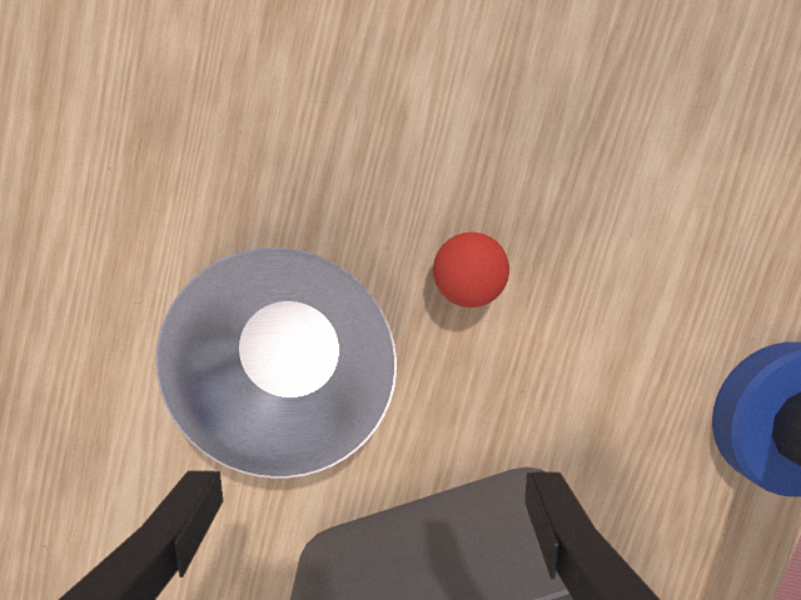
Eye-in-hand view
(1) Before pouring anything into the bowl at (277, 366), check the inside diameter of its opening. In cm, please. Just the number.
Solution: 11.6
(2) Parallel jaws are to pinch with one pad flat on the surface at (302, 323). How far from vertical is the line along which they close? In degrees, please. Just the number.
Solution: 0
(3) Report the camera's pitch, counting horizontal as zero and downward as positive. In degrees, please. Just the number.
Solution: 81
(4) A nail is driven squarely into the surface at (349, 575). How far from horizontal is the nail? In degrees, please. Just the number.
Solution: 0
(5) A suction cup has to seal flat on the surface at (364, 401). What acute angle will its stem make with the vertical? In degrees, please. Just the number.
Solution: 49
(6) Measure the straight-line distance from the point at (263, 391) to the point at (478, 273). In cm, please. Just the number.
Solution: 13.9
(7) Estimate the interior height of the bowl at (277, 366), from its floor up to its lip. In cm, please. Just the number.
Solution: 3.4
